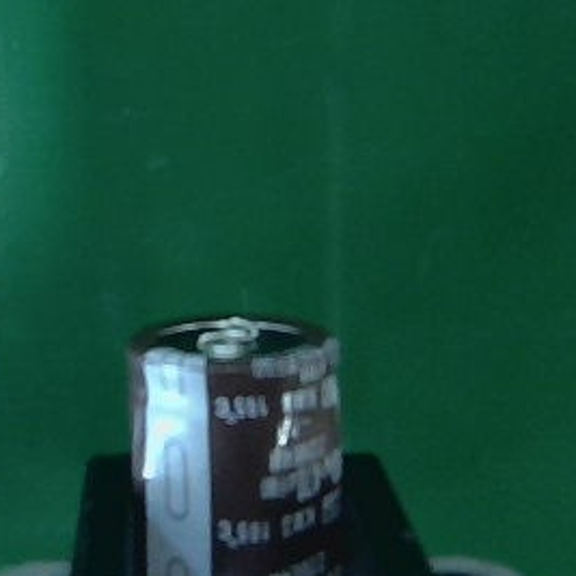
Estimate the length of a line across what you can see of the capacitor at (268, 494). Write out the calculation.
Physical span ≈ 2.8 cm
Edge pixels: (135, 496), (342, 494)
Span in pixels = √((342 - 135)² + (496 - 494)²) = 207 px
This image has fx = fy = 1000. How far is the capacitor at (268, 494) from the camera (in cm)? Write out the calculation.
Distance = focal length · physical span / span in pixels = 1000 · 2.8 / 207 = 13.5 cm
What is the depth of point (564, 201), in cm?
18.0
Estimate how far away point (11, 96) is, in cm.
16.1
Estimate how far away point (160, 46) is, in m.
0.16
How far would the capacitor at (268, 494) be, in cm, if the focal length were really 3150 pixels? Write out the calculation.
Distance = focal length · physical span / span in pixels = 3150 · 2.8 / 207 = 42.6 cm
